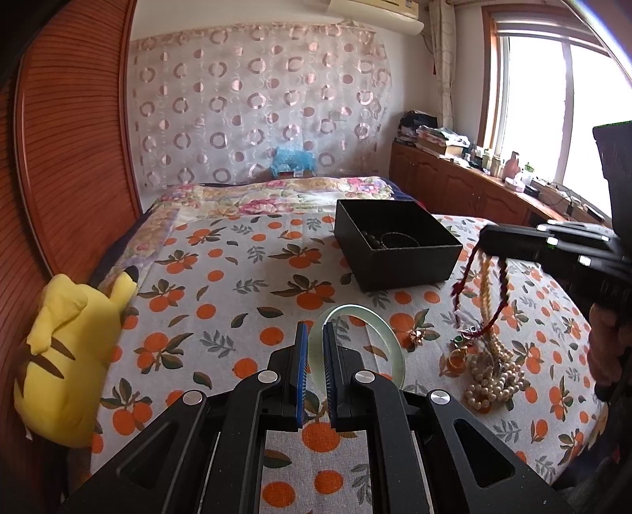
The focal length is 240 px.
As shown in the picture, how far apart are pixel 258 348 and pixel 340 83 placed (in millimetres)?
2215

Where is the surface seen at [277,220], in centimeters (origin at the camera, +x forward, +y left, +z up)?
(38.3, 6.1, 7.8)

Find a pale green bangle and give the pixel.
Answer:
(356, 340)

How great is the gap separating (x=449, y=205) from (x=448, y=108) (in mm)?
989

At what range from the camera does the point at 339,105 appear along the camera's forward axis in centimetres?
176.6

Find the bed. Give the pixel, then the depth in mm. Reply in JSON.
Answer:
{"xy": [245, 253], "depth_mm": 312}

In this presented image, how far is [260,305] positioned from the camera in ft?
0.795

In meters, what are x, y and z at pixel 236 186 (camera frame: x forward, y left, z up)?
(1.353, 0.480, 0.501)

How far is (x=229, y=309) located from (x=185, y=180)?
206.8 centimetres

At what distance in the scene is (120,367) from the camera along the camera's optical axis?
0.162 m

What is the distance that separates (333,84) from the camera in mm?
1635

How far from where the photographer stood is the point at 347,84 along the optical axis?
1654 millimetres

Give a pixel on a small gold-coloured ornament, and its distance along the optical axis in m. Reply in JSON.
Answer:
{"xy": [417, 335], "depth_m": 0.216}

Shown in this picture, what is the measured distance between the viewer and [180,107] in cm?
142.6

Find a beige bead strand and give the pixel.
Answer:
(485, 289)

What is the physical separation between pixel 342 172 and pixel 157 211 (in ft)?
5.439

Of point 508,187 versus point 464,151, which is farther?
point 464,151

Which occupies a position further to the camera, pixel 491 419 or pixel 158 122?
pixel 158 122

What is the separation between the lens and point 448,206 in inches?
61.94

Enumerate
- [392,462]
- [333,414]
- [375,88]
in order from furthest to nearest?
1. [375,88]
2. [333,414]
3. [392,462]

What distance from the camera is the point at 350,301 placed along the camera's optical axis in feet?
0.834

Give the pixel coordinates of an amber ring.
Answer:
(458, 360)
